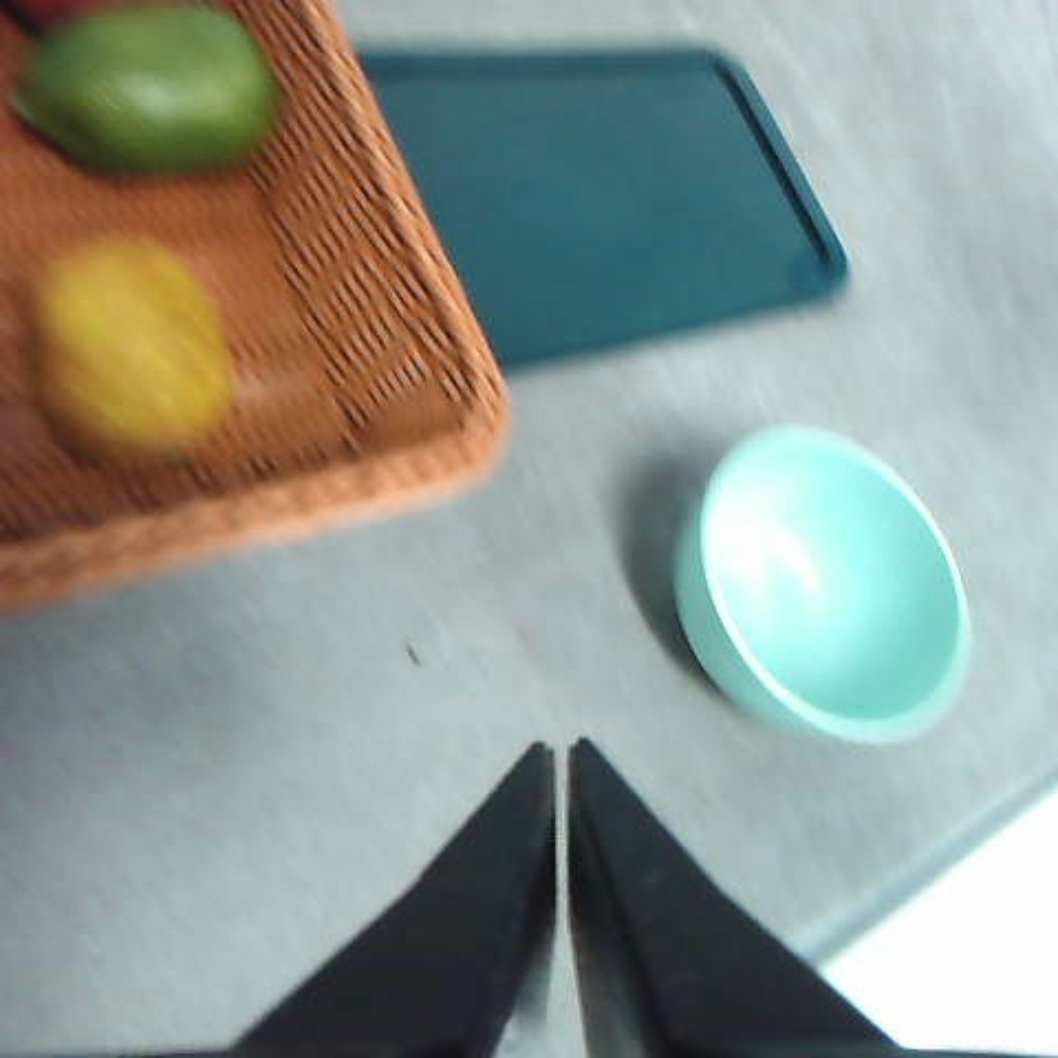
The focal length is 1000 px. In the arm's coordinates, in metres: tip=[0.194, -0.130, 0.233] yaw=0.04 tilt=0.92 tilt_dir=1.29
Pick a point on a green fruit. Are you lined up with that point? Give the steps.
Green fruit: pixel (146, 91)
Where the gripper would land if it went straight down: (288, 951)
Offset right in the picture ≈ -0.087 m
Offset up in the picture ≈ 0.246 m
Picture right, in the arm's axes = (cos(yaw), sin(yaw)) = (cos(0.04), sin(0.04)) = (0.999, 0.040)
Picture up, in the arm's axes = (-sin(yaw), cos(yaw)) = (-0.040, 0.999)
Move = offset right × picture right + offset up × picture up = -0.087 × (0.999, 0.040) + 0.246 × (-0.040, 0.999) = (-0.097, 0.242) m
New position = tip + move = (0.194, -0.130) + (-0.097, 0.242) = (0.097, 0.112) m
Length of the move = √((-0.097)² + 0.242²) = 0.261 m
Lined up (within 0.02 m)? 0.261 ≥ 0.02, so no
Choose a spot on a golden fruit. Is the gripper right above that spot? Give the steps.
Golden fruit: pixel (131, 344)
Where the gripper would land if it went straight down: (288, 951)
Offset right in the picture ≈ -0.074 m
Offset up in the picture ≈ 0.151 m
Picture right, in the arm's axes = (cos(yaw), sin(yaw)) = (cos(0.04), sin(0.04)) = (0.999, 0.040)
Picture up, in the arm's axes = (-sin(yaw), cos(yaw)) = (-0.040, 0.999)
Move = offset right × picture right + offset up × picture up = -0.074 × (0.999, 0.040) + 0.151 × (-0.040, 0.999) = (-0.080, 0.148) m
New position = tip + move = (0.194, -0.130) + (-0.080, 0.148) = (0.114, 0.018) m
Length of the move = √((-0.080)² + 0.148²) = 0.168 m
Lined up (within 0.02 m)? 0.168 ≥ 0.02, so no
